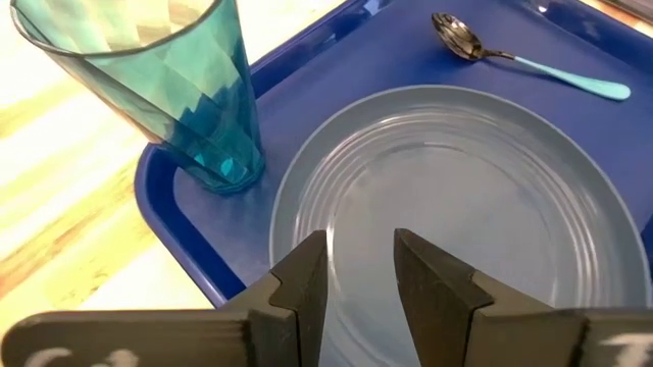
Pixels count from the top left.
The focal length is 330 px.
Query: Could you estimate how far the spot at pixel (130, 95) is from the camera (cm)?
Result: 14.2 cm
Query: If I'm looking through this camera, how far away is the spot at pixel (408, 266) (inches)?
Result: 3.5 in
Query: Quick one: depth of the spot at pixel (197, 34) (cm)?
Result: 13.3 cm
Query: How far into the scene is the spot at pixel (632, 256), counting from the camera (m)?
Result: 0.229 m
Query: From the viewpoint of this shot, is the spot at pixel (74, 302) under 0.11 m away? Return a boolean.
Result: false
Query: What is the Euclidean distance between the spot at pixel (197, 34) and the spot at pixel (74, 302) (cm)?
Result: 22.8 cm
